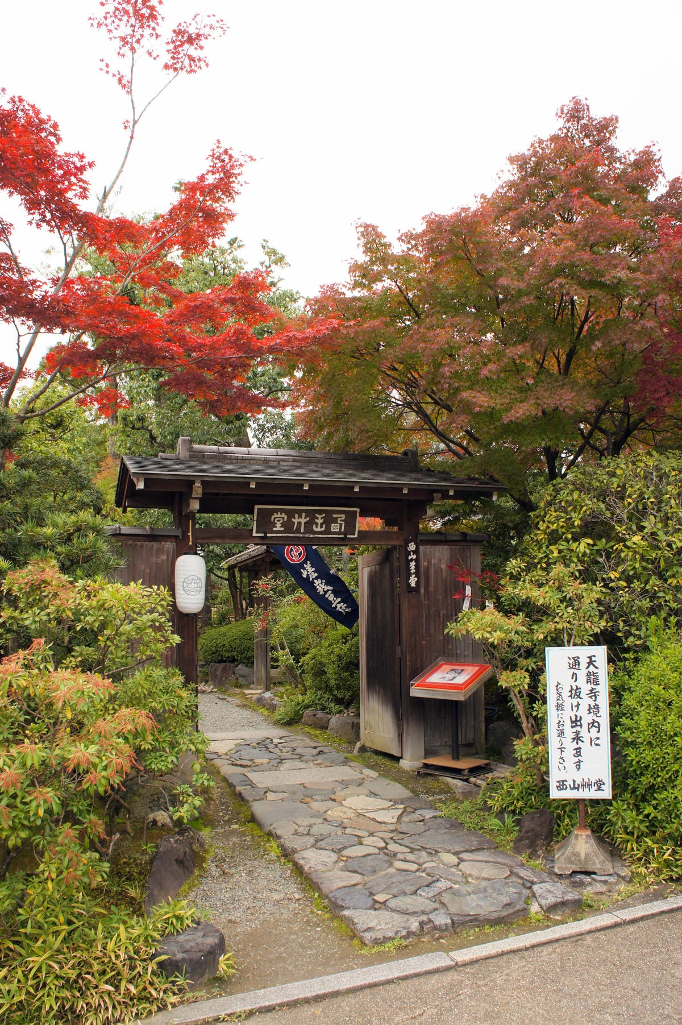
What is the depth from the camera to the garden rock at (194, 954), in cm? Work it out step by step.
Opposite edges: (155, 951), (225, 951)
Actual size across the view ≈ 30.3 cm
Size in pixels = 225 - 155 = 70 px
Focal length ≈ 770 px
Distance = focal length · actual size / size in pixels = 770 · 30.3 / 70 = 333.3 cm
